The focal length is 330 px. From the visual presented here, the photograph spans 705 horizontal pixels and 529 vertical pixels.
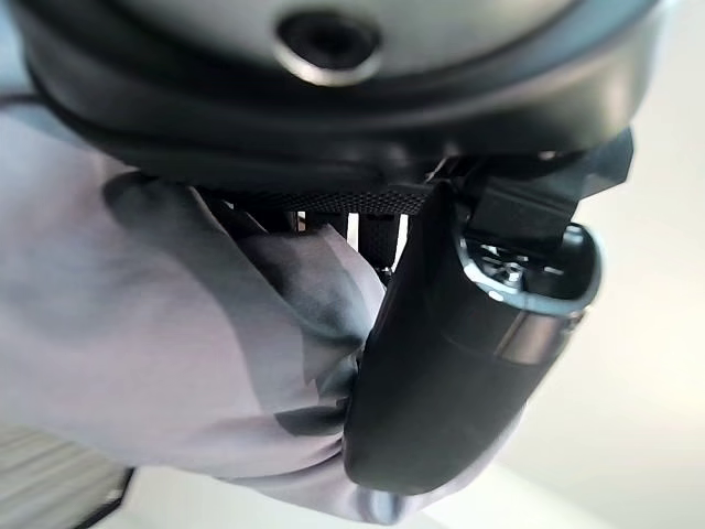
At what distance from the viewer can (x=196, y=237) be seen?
7.7 centimetres

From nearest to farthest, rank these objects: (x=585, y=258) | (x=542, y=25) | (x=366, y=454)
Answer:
(x=542, y=25), (x=585, y=258), (x=366, y=454)

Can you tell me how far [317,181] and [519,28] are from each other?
39 millimetres

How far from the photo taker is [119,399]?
0.077 metres

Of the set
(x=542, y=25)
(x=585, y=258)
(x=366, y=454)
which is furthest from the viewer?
(x=366, y=454)

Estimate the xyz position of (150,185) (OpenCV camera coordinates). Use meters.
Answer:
(-0.048, -0.021, 0.074)

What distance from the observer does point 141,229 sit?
2.87 inches

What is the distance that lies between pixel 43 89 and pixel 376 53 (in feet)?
0.180

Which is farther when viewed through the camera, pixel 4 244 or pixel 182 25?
pixel 4 244

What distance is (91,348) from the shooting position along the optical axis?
7.3 centimetres

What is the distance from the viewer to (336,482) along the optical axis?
0.108m

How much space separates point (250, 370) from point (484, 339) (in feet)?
0.177

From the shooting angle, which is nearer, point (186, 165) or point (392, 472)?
point (186, 165)

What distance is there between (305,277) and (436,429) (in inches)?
1.87

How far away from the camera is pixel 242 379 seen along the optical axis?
0.080m

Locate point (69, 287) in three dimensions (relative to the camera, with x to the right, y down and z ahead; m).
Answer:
(-0.063, 0.002, 0.071)

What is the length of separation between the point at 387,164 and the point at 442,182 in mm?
12

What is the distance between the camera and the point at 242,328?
0.079 metres

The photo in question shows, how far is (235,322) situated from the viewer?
3.09 inches

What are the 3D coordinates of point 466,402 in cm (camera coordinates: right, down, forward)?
(2.0, 2.5, 6.8)

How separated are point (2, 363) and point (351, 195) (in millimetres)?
83

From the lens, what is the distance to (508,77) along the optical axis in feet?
0.148
